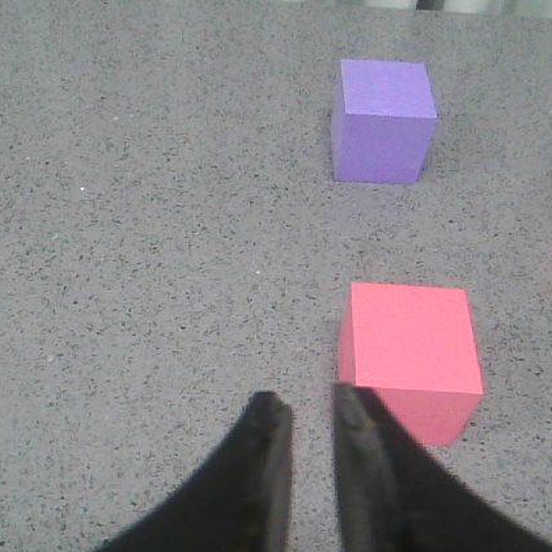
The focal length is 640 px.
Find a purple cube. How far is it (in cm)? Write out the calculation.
Location: (383, 120)
Endpoints: (380, 181), (387, 62)
Apparent span = sqrt((387 - 380)**2 + (181 - 62)**2) = 119 px
True span ~ 8.1 cm
Distance from the camera = focal length * true span / apparent span = 640 * 8.1 / 119 = 43.6 cm
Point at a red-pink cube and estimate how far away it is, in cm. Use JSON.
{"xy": [407, 343], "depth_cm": 30.9}
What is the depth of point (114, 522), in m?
0.305
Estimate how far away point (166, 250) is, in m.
0.408
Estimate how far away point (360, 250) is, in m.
0.423
